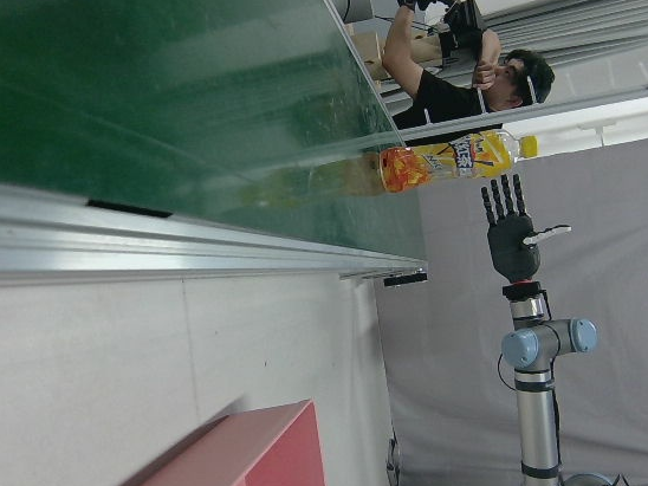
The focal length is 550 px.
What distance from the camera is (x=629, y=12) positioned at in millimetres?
2595

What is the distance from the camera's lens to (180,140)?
0.21 metres

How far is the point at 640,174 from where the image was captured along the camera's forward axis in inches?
60.44

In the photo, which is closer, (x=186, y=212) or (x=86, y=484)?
(x=186, y=212)

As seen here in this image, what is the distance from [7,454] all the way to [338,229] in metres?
0.29

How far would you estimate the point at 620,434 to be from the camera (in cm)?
152.4

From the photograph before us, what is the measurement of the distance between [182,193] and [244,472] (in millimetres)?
324

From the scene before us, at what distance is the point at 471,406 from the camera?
1638 mm

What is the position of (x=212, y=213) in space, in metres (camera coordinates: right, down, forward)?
(-0.047, -0.012, 0.231)

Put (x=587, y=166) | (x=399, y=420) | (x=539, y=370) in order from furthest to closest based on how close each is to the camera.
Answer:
1. (x=399, y=420)
2. (x=587, y=166)
3. (x=539, y=370)

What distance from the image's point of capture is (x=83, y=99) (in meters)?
0.16

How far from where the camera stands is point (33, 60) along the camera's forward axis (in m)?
0.14

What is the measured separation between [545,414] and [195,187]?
3.627 ft

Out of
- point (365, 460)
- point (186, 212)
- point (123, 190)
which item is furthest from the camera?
point (365, 460)

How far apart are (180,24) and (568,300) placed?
5.180ft

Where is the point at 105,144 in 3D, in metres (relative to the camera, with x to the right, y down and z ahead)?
(-0.066, -0.030, 0.168)

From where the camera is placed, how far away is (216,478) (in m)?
0.45

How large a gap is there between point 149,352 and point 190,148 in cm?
35.1

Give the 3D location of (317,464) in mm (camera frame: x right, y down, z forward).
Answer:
(-8, 263, 649)

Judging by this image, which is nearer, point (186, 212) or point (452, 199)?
point (186, 212)

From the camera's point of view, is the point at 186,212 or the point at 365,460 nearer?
the point at 186,212

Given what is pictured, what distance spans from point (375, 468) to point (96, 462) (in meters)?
1.06

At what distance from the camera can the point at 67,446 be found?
40.9 centimetres
